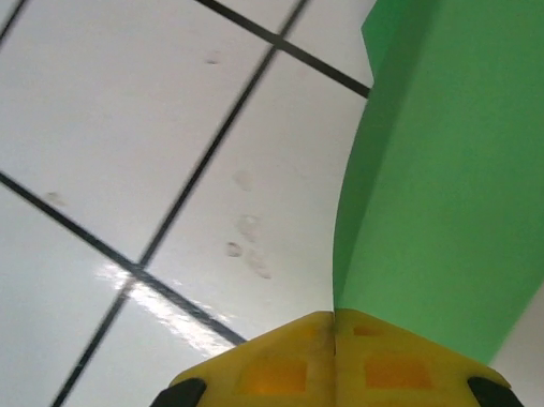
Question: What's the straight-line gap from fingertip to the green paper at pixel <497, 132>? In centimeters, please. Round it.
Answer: Close to 9 centimeters.

